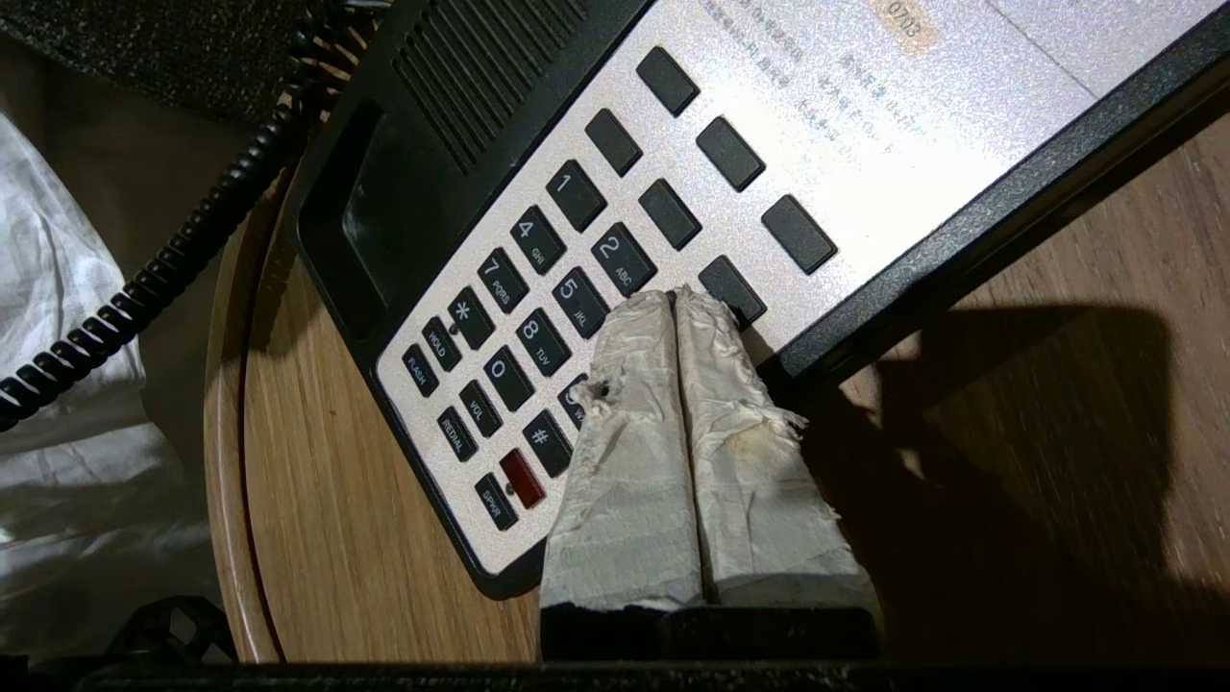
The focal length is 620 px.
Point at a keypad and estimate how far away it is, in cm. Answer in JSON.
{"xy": [626, 262], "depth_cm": 13.9}
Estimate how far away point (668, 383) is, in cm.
9.7
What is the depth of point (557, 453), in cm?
15.2
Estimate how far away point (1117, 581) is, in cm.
13.5
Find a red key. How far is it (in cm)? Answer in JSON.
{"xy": [527, 488], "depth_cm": 15.9}
